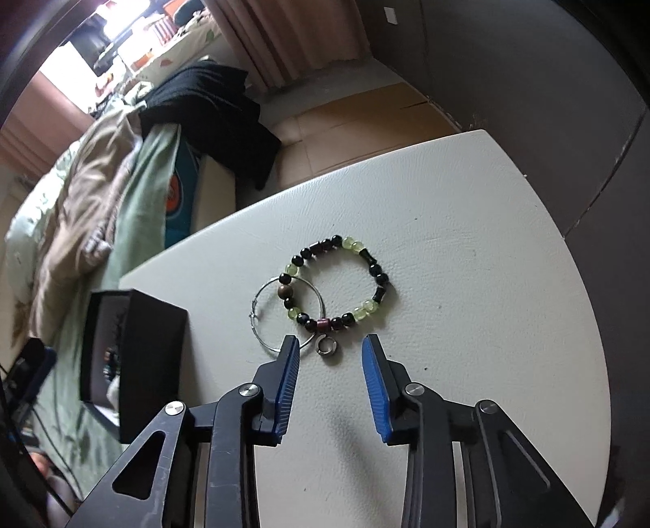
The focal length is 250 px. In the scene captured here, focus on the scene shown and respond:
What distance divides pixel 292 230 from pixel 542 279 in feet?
0.57

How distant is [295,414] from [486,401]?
0.11m

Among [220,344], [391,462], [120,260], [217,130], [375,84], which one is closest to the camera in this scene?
[391,462]

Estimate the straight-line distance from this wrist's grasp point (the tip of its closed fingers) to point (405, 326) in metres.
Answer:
0.04

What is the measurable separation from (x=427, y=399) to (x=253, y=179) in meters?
0.92

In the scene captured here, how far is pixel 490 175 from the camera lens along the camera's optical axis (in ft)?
0.47

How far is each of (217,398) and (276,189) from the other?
79.2cm

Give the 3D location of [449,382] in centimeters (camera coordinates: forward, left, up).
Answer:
(11.5, -6.5, -5.5)

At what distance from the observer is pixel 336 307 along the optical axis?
0.15m

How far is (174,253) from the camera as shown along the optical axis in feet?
0.72

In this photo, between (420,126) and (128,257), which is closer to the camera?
(128,257)

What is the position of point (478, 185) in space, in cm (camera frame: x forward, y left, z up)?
(14.3, -10.5, 6.6)

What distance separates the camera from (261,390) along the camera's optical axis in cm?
7.7

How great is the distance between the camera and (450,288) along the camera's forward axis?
132 mm

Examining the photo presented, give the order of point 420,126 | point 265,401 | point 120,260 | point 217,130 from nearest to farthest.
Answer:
point 265,401 < point 120,260 < point 217,130 < point 420,126

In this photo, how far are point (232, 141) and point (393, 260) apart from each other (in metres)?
0.76

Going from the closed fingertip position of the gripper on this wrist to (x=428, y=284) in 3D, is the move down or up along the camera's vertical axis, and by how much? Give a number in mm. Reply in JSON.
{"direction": "up", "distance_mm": 34}

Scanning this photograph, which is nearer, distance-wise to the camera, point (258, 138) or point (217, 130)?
point (217, 130)

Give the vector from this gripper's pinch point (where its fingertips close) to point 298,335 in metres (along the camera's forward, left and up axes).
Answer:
(0.023, 0.020, 0.002)

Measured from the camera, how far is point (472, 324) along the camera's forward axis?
0.396ft

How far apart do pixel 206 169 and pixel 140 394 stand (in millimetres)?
630

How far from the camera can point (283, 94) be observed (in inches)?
43.18

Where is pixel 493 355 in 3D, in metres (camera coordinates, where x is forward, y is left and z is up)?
(0.111, -0.090, -0.041)

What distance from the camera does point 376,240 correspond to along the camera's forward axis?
15.6 cm

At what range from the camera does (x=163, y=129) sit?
438 mm

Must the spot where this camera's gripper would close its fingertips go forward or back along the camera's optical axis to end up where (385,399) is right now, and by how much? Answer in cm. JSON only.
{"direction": "back", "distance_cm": 5.6}
